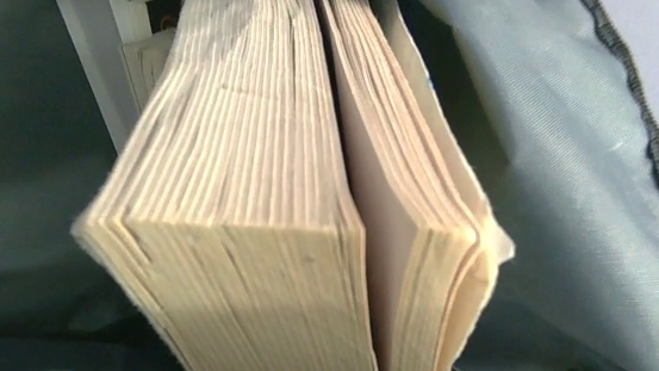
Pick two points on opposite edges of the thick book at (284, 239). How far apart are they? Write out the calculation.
Actual span ≈ 4.2 cm
Edges: (140, 308), (462, 155)
Span in the image = √((462 − 140)² + (308 − 155)²) = 357 px
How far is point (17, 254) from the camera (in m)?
0.24
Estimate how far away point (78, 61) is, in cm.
24.4
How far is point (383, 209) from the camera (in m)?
0.06
